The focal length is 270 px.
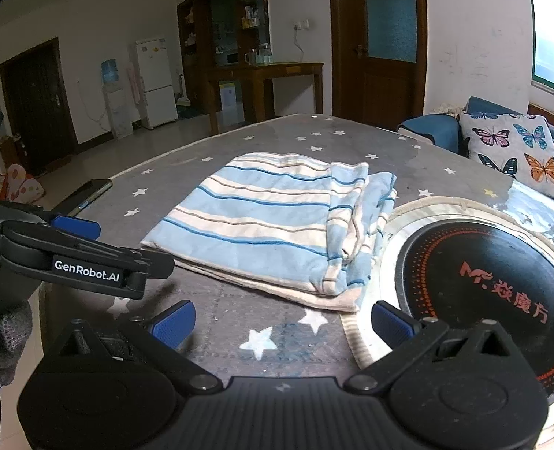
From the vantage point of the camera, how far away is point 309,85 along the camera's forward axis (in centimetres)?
236.4

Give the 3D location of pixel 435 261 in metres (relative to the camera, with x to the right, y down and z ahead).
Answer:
(0.152, 0.034, 0.230)

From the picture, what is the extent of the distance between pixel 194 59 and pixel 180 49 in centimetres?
42.4

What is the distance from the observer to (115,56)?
3066mm

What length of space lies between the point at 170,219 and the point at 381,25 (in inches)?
100.79

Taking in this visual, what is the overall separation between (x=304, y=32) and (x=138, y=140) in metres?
2.496

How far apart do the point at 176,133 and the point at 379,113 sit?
7.959 feet

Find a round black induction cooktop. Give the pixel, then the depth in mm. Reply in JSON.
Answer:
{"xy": [484, 283], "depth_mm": 197}

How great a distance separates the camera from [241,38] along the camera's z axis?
9.246ft

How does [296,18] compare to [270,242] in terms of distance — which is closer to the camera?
[270,242]

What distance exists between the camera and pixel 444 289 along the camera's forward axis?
20.0cm

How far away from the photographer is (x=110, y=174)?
2343 mm

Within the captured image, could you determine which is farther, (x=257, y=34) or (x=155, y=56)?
(x=155, y=56)

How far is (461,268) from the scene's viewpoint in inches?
8.56

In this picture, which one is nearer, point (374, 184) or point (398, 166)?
point (374, 184)

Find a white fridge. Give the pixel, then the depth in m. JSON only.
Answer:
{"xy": [157, 82], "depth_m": 3.364}

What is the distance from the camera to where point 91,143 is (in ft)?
11.253

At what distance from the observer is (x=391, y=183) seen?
0.923ft

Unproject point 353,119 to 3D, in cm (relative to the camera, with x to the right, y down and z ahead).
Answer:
(70.5, -99.1, 235.0)
